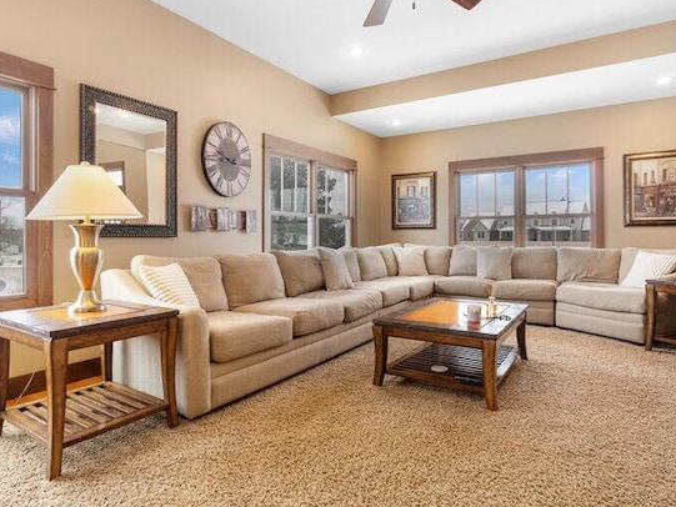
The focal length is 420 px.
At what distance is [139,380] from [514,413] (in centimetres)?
219

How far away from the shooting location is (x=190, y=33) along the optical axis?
3.75 m

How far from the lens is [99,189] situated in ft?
7.22

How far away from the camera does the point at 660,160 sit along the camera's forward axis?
16.4ft

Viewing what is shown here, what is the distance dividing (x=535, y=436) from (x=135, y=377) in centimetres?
227

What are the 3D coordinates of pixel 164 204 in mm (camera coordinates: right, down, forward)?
(-1491, -428, 3608)

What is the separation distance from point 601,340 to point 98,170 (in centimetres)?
443

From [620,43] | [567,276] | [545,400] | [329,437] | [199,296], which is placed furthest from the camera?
[567,276]

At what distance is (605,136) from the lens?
531cm

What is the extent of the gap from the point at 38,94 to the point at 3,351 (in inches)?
66.5

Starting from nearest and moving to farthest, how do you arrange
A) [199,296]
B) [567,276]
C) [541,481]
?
[541,481] < [199,296] < [567,276]

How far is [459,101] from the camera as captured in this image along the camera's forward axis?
510cm

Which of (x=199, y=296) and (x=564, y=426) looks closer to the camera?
(x=564, y=426)

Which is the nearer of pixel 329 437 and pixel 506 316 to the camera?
pixel 329 437

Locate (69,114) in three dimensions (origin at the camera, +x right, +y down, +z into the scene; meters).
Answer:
(-1.89, -0.99, 2.94)

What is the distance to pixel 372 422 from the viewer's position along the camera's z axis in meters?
2.33

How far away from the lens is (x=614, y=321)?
161 inches

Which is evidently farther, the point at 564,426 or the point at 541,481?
the point at 564,426

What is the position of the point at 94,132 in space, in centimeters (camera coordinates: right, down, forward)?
(-179, -89, 307)

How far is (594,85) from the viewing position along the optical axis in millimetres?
4524

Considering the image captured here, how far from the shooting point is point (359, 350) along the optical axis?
3763 mm

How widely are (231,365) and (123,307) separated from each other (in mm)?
703

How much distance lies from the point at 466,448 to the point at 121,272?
2.34 meters
